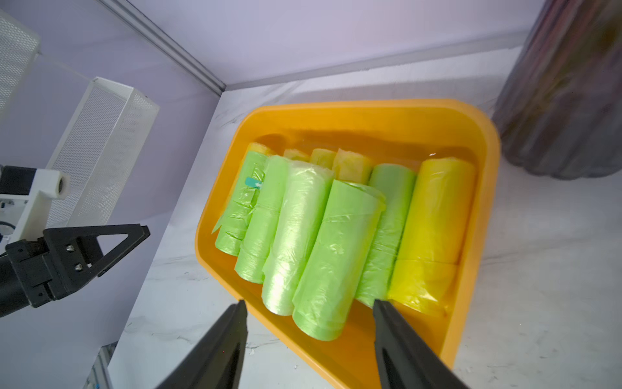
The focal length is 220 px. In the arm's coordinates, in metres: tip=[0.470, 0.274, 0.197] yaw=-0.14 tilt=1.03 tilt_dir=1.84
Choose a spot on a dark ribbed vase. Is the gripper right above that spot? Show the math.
Dark ribbed vase: at (565, 100)
Going straight down, the gripper lands at: (401, 309)
Gap right in the picture ≈ 0.140 m
Gap up in the picture ≈ 0.116 m
Picture right, in the arm's axes = (cos(yaw), sin(yaw)) = (cos(-0.14), sin(-0.14)) = (0.990, -0.140)
Picture up, in the arm's axes = (-sin(yaw), cos(yaw)) = (0.140, 0.990)
Move = gap right × picture right + gap up × picture up = 0.140 × (0.990, -0.140) + 0.116 × (0.140, 0.990) = (0.155, 0.095) m
Target = tip + move = (0.470, 0.274) + (0.155, 0.095) = (0.625, 0.369) m
Distance to move = √(0.155² + 0.095²) = 0.182 m
Lined up (within 0.02 m)? 0.182 ≥ 0.02, so no
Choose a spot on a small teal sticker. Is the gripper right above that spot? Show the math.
Small teal sticker: at (252, 182)
Going straight down, the gripper lands at: (401, 309)
Gap right in the picture ≈ -0.136 m
Gap up in the picture ≈ 0.132 m
Picture right, in the arm's axes = (cos(yaw), sin(yaw)) = (cos(-0.14), sin(-0.14)) = (0.990, -0.140)
Picture up, in the arm's axes = (-sin(yaw), cos(yaw)) = (0.140, 0.990)
Move = gap right × picture right + gap up × picture up = -0.136 × (0.990, -0.140) + 0.132 × (0.140, 0.990) = (-0.116, 0.150) m
Target = tip + move = (0.470, 0.274) + (-0.116, 0.150) = (0.354, 0.424) m
Distance to move = √((-0.116)² + 0.150²) = 0.190 m
Lined up (within 0.02 m)? 0.190 ≥ 0.02, so no
